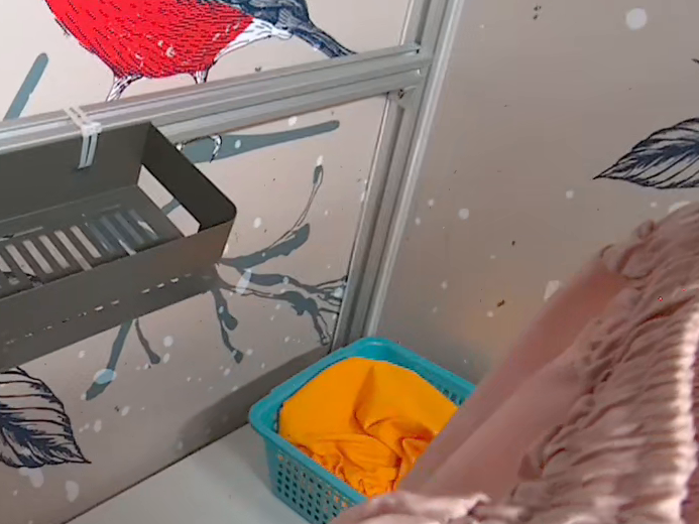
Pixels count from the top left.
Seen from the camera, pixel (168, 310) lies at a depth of 72.4 cm.
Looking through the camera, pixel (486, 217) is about 86.6 cm away.
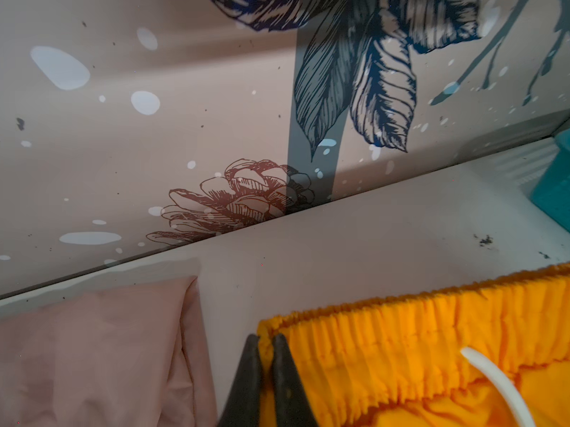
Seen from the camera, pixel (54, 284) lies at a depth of 32.1 cm.
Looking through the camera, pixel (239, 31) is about 20.5 cm away.
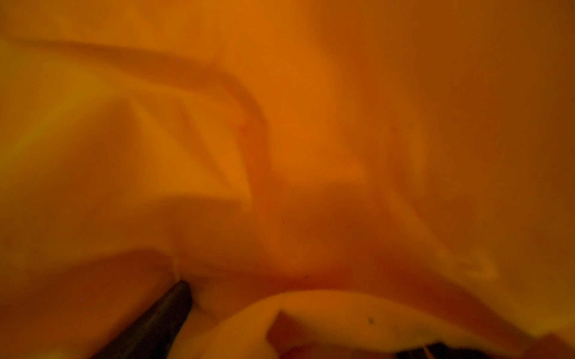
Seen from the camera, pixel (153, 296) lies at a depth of 8.7 cm.
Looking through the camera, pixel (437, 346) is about 6.3 cm away.
